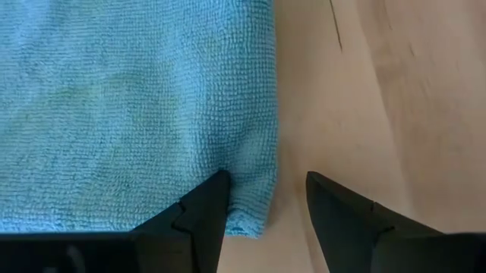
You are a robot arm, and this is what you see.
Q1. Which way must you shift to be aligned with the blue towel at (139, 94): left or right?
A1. left

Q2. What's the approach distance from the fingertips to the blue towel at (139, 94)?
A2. 1.4 cm

